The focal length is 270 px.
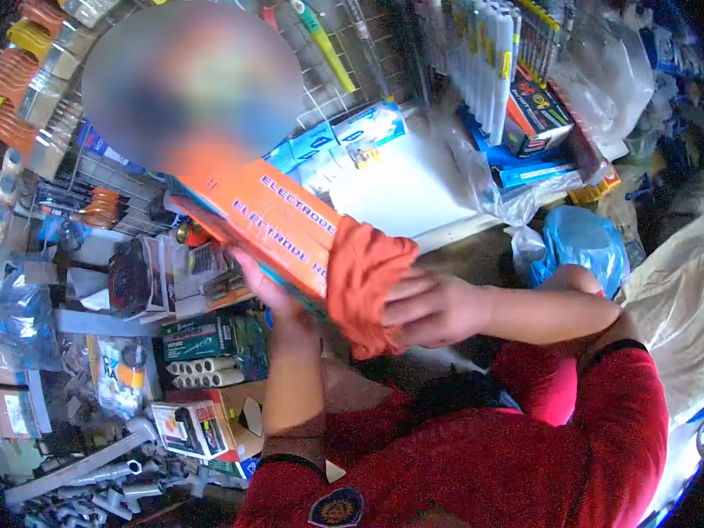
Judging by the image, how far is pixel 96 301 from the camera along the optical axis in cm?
54.9

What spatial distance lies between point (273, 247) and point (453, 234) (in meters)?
0.679

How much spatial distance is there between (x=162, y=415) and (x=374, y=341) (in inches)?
27.89

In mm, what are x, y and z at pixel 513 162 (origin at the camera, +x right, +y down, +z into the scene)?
(305, -186, 417)

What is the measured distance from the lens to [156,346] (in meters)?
0.701

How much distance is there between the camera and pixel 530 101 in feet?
1.191

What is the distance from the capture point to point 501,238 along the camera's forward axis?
830 millimetres

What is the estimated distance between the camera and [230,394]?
60.6 cm

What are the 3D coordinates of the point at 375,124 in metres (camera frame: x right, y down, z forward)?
(0.052, -0.289, 0.511)

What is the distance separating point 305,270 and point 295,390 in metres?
0.202

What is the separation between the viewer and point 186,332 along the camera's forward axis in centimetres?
67.2

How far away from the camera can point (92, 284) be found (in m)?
0.544

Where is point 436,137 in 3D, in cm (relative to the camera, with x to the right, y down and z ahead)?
(18.6, -27.0, 52.2)

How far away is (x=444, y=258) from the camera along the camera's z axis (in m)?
0.888

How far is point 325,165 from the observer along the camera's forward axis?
1.772 ft
